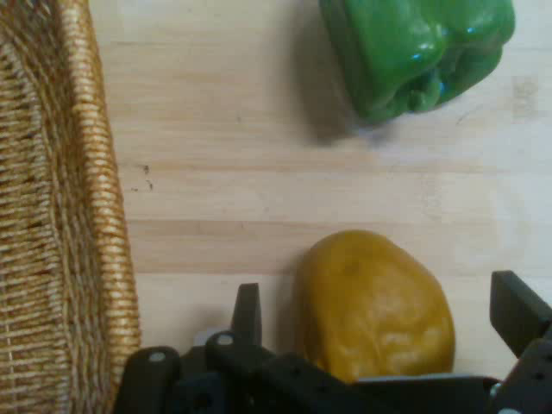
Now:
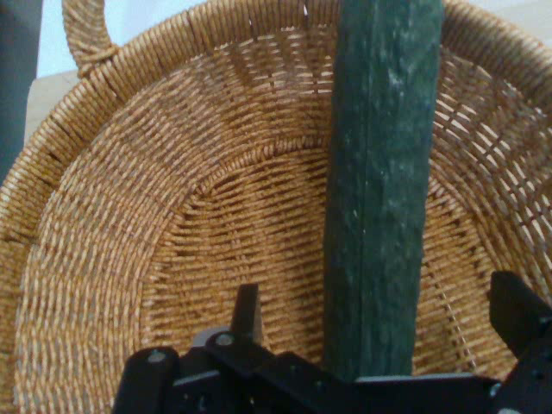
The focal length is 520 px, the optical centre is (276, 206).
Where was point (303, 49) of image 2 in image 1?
out of view
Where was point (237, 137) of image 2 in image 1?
out of view
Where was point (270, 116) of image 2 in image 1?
out of view
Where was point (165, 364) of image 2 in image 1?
on the gripper
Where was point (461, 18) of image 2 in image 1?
out of view
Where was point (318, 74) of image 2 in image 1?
out of view
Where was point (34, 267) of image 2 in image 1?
out of view
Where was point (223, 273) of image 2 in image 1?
out of view
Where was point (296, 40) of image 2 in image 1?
out of view
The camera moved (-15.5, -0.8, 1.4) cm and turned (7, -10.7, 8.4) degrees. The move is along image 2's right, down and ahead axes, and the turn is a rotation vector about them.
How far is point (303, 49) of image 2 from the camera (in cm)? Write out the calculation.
Match in image 1: out of view, so can't triangulate
Estimated depth ≈ 24.8 cm
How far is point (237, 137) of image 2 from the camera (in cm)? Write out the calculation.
Match in image 1: out of view, so can't triangulate
Estimated depth ≈ 27.6 cm
